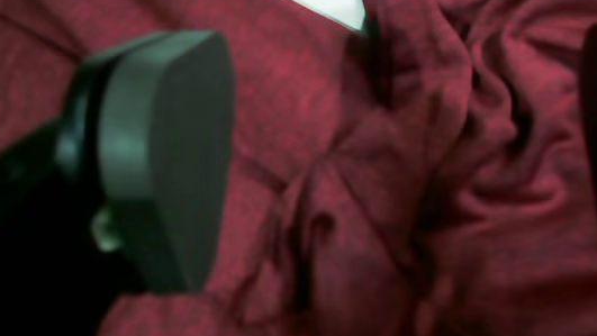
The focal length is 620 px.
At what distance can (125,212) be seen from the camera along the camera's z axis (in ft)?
0.262

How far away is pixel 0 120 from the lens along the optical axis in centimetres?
23.7

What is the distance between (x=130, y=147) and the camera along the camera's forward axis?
0.076 m

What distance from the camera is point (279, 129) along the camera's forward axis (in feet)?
0.631

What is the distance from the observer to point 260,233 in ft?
0.644

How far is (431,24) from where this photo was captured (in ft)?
0.547

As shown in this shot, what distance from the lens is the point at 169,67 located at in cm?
8.1
